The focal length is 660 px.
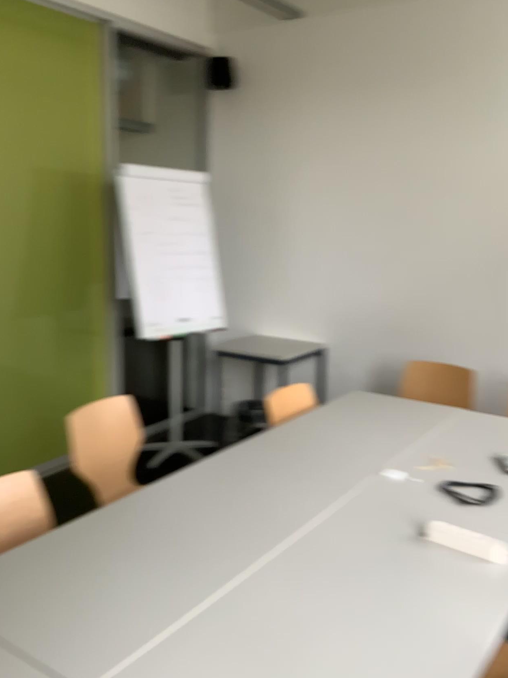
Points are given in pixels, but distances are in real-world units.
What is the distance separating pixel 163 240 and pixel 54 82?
3.71ft

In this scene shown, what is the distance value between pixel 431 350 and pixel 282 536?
2.83 meters

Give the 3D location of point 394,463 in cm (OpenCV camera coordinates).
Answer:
(53, 47, 249)

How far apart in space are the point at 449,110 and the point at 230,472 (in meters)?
2.97

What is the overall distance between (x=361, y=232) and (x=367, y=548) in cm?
313

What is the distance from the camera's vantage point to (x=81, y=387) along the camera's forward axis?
4374 millimetres

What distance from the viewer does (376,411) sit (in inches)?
126

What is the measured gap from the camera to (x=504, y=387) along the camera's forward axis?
4.18m

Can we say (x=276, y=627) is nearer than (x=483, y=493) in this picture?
Yes

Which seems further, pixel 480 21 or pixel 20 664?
pixel 480 21

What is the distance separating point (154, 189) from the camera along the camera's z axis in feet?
13.2

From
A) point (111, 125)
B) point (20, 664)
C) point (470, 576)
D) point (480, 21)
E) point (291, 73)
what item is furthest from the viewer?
point (291, 73)

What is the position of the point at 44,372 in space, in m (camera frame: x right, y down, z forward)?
(-1.31, 0.21, 4.11)

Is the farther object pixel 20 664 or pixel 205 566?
pixel 205 566

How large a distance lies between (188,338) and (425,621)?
2.93 m

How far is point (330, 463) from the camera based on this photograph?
247cm

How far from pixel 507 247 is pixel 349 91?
1.54 m

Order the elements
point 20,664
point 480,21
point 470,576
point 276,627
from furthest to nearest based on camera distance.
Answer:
point 480,21
point 470,576
point 276,627
point 20,664

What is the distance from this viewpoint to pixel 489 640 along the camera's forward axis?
145 cm

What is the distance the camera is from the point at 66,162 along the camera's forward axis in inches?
159

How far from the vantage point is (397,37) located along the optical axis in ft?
14.0

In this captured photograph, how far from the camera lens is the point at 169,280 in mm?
4092

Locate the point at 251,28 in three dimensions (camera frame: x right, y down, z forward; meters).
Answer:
(-0.02, -2.34, 4.88)
